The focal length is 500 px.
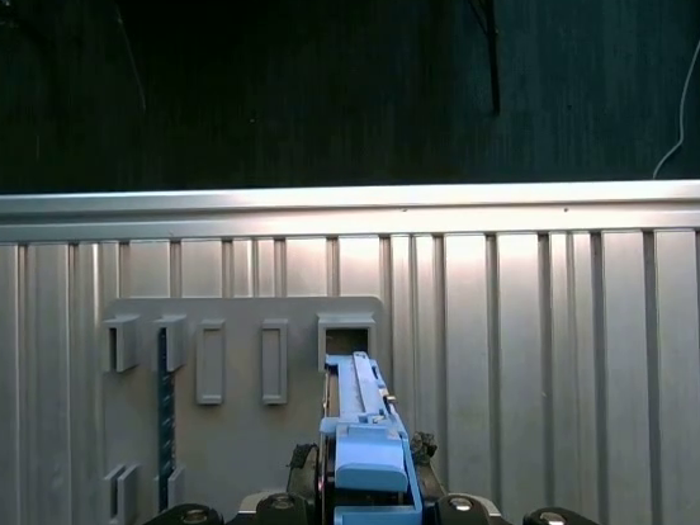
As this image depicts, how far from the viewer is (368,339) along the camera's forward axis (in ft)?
1.141

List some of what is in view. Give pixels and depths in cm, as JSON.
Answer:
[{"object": "disk", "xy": [360, 406], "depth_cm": 17.8}, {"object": "grey fixture tray", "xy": [241, 439], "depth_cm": 36.4}]

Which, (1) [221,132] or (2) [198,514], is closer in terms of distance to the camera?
(2) [198,514]

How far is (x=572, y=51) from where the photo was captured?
1.186 m

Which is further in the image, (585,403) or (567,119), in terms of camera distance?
(567,119)

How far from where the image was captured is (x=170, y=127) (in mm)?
1165

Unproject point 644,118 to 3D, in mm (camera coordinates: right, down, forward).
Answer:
(690, -338, 1190)

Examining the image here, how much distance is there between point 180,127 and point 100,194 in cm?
86.8

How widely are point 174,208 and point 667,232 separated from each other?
0.369 metres

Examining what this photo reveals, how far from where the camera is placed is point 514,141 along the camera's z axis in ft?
3.870

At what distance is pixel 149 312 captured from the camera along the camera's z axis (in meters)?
0.364

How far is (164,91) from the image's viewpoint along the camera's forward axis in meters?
1.165

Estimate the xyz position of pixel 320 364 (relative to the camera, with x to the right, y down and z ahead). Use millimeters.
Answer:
(-21, 72, 354)

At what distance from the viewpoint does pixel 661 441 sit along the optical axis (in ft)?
1.254

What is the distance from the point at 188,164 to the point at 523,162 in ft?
2.576

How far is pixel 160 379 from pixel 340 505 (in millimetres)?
253

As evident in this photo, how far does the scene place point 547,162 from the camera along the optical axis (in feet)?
3.878
